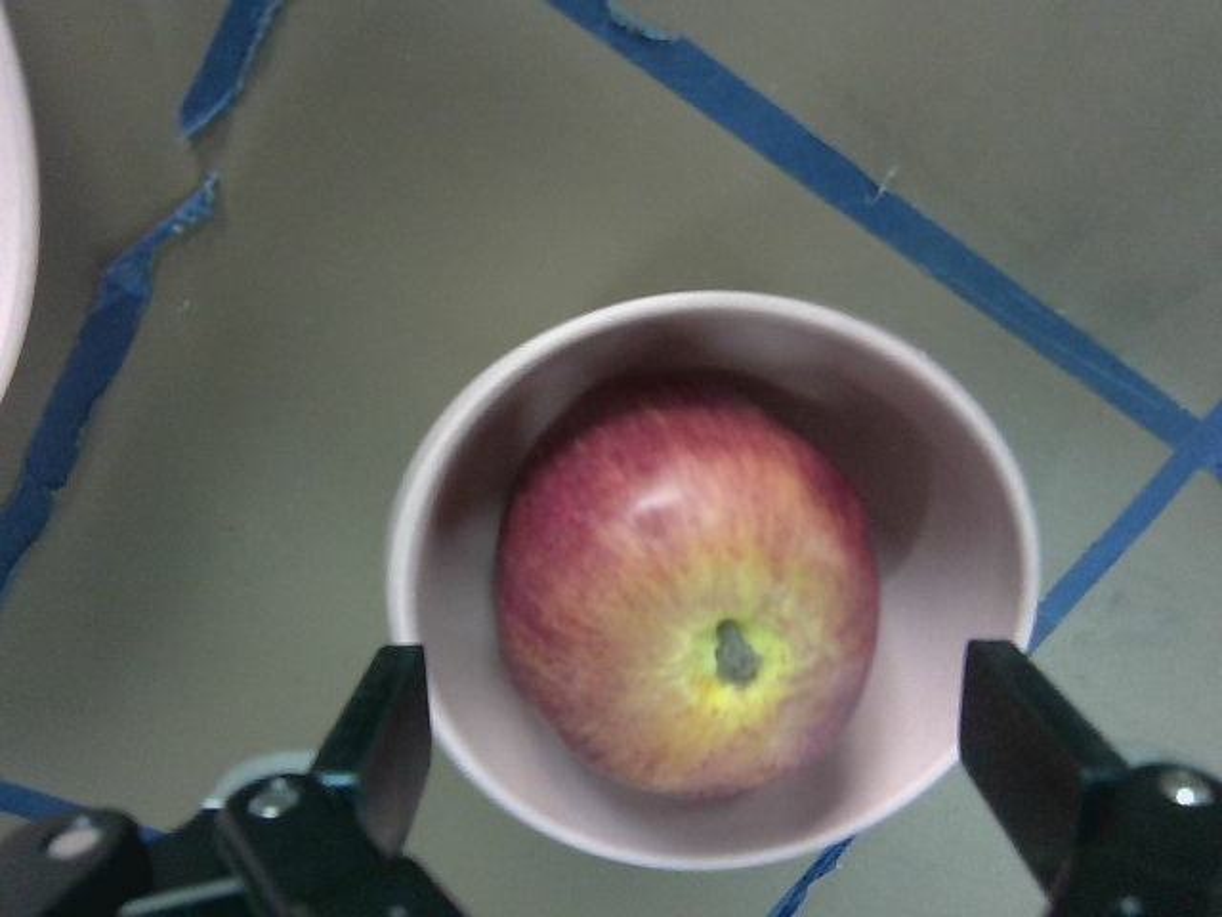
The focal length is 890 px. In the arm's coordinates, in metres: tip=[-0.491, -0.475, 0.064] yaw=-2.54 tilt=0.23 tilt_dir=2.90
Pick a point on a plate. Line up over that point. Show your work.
Plate: at (20, 167)
Where the gripper would land: (682, 648)
Error right in the image ≈ -0.108 m
Error up in the image ≈ 0.087 m
Image right, in the arm's axes = (cos(yaw), sin(yaw)) = (cos(-2.54), sin(-2.54)) = (-0.824, -0.566)
Image up, in the arm's axes = (-sin(yaw), cos(yaw)) = (0.566, -0.824)
Move = error right × image right + error up × image up = -0.108 × (-0.824, -0.566) + 0.087 × (0.566, -0.824) = (0.138, -0.011) m
Target = tip + move = (-0.491, -0.475) + (0.138, -0.011) = (-0.353, -0.486) m
Distance to move = √(0.138² + (-0.011)²) = 0.138 m
Lined up before moving (within 0.02 m)? 0.138 ≥ 0.02, so no
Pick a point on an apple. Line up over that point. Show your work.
Apple: at (690, 577)
Where the gripper would land: (682, 648)
Error right in the image ≈ 0.001 m
Error up in the image ≈ 0.012 m
Image right, in the arm's axes = (cos(yaw), sin(yaw)) = (cos(-2.54), sin(-2.54)) = (-0.824, -0.566)
Image up, in the arm's axes = (-sin(yaw), cos(yaw)) = (0.566, -0.824)
Move = error right × image right + error up × image up = 0.001 × (-0.824, -0.566) + 0.012 × (0.566, -0.824) = (0.006, -0.010) m
Target = tip + move = (-0.491, -0.475) + (0.006, -0.010) = (-0.485, -0.485) m
Distance to move = √(0.006² + (-0.010)²) = 0.012 m
Lined up before moving (within 0.02 m)? 0.012 < 0.02, so yes
